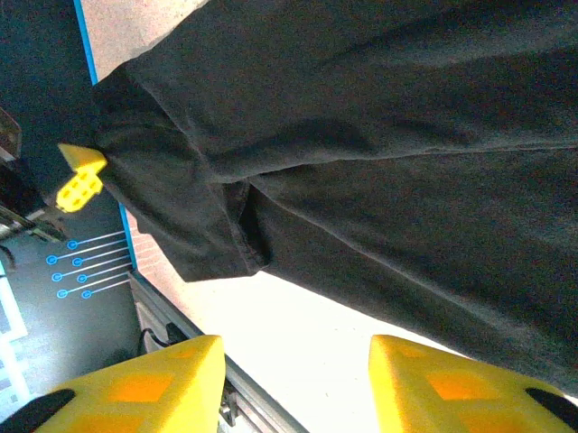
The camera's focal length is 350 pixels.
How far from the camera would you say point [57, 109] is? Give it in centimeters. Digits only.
61.4

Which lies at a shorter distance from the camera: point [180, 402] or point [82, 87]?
point [180, 402]

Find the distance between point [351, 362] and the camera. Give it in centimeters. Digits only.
26.0

